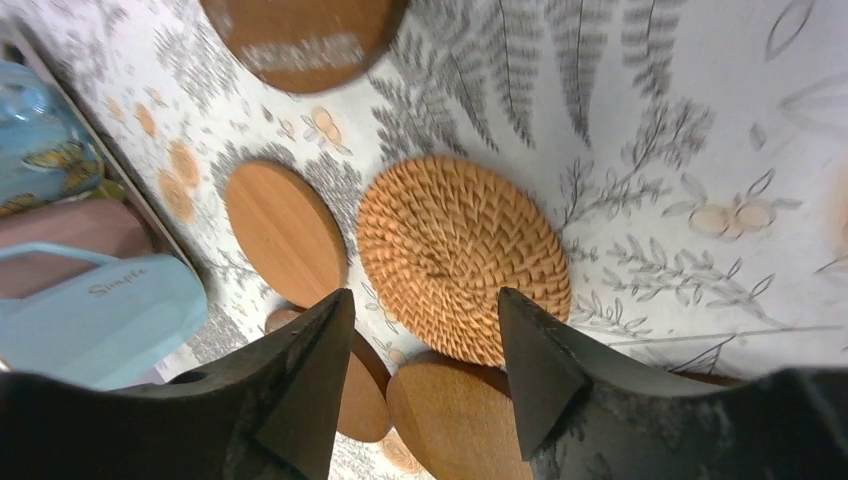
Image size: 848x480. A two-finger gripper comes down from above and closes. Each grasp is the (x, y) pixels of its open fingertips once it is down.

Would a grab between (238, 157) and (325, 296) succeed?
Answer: Yes

